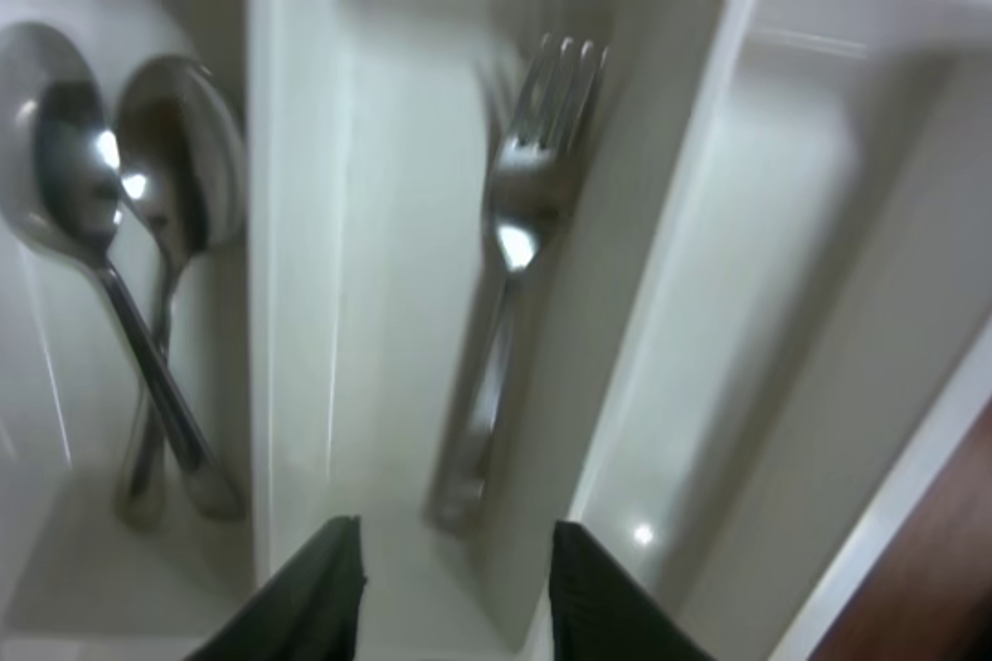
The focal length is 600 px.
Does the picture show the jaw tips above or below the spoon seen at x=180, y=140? The jaw tips appear below the spoon seen at x=180, y=140 in the picture.
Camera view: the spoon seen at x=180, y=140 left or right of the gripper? That's left.
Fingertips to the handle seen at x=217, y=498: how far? My estimate: 18.5 cm.
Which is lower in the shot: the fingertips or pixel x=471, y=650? Pixel x=471, y=650 is lower in the shot.
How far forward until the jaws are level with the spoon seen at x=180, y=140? About 10.7 cm, forward only.
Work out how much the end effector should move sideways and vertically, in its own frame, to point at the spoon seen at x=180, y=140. You'd move 7.9 cm left and 4.9 cm up.
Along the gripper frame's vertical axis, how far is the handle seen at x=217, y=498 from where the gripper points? Move the gripper 9.6 cm down.
